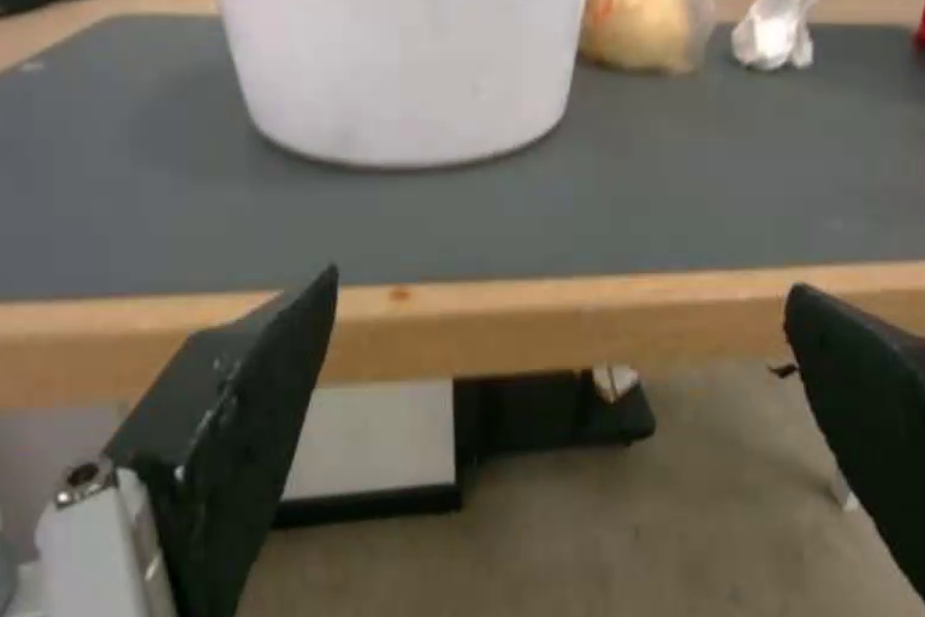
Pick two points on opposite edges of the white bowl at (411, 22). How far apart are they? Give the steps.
Physical span: about 18.1 cm
Endpoints: (220, 10), (578, 34)
Span in the image = sqrt((578 - 220)^2 + (34 - 10)^2) = 359 px
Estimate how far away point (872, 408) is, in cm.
9.6
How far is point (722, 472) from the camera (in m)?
1.247
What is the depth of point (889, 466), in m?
0.093
